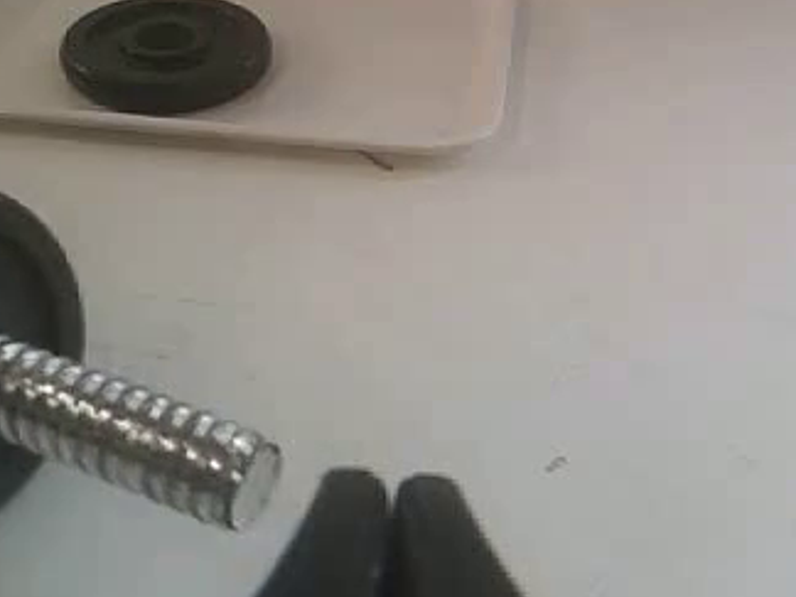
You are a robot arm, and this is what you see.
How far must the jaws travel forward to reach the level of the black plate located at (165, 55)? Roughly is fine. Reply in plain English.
The remaining forward travel before the fingers are even with the black plate located at (165, 55) is 42 centimetres.
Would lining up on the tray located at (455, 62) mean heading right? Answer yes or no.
Yes.
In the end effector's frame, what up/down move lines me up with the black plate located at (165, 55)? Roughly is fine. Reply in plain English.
For the arm to point straight at the black plate located at (165, 55), its up/down shift in the tool frame is 4 centimetres down.
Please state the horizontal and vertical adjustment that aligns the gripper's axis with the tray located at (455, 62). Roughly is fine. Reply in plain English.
To line the gripper up with the tray located at (455, 62) in its own frame, it should move 4 centimetres right and 5 centimetres down.
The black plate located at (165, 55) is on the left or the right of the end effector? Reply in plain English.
To bring the tool in line with the black plate located at (165, 55), nudge it left.
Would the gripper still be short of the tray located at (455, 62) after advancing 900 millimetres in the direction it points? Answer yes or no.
No.
